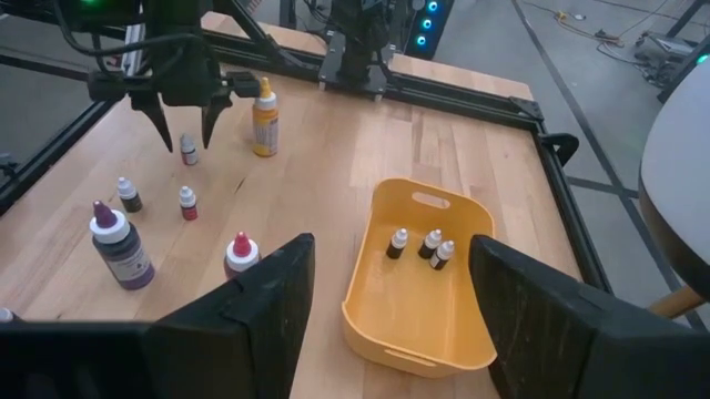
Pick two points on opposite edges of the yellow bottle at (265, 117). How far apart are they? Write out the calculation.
Actual size ≈ 11.3 cm
Opposite edges: (265, 78), (265, 156)
Size in pixels = 156 − 78 = 78 px
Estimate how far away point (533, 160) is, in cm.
65.1
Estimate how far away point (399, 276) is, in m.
0.435
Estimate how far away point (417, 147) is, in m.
0.611
